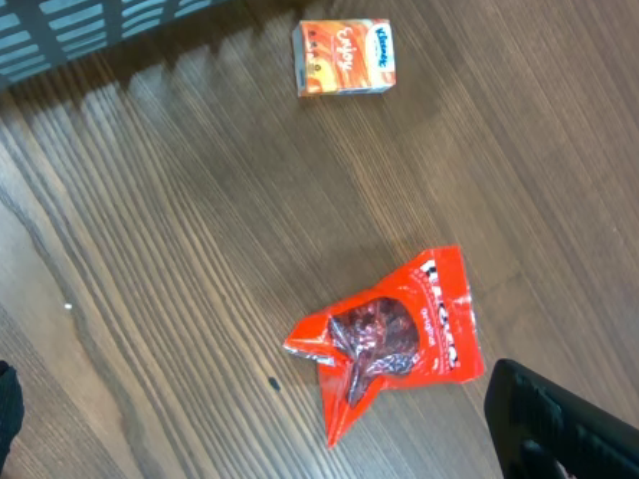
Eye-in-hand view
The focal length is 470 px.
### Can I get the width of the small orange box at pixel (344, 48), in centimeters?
About 5.2 cm, judging by the image.

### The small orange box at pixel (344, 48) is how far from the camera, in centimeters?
Maybe 34.6 cm.

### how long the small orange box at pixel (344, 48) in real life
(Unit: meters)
Maybe 0.076 m.

